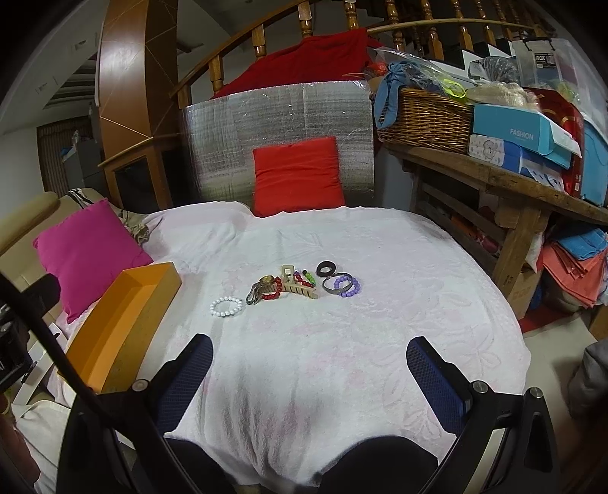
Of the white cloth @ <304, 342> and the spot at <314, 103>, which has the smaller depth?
The white cloth @ <304, 342>
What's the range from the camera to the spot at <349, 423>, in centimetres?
About 24.8 cm
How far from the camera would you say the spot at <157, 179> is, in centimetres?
About 92.3 cm
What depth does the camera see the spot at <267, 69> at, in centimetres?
About 82.1 cm
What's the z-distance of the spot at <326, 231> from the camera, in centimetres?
About 69.5 cm
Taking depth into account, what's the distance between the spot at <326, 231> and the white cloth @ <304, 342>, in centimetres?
About 41.2 cm
